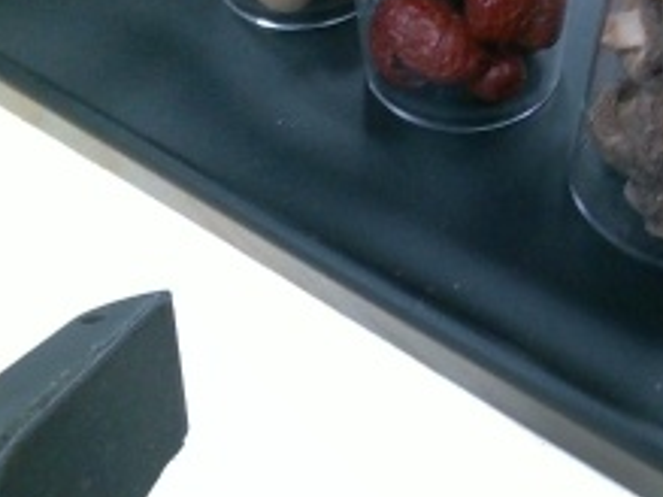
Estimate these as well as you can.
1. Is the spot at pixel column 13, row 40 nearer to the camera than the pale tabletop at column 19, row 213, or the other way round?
The pale tabletop at column 19, row 213, it seems.
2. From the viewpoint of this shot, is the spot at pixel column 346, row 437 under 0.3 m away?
yes
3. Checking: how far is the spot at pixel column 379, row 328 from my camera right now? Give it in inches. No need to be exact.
Depth: 7 in.
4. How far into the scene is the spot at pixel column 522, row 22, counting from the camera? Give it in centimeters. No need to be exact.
Roughly 17 cm.
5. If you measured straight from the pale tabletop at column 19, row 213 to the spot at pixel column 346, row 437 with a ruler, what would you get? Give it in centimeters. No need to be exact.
13 cm
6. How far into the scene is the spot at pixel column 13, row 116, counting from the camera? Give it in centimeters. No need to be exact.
24 cm from the camera.
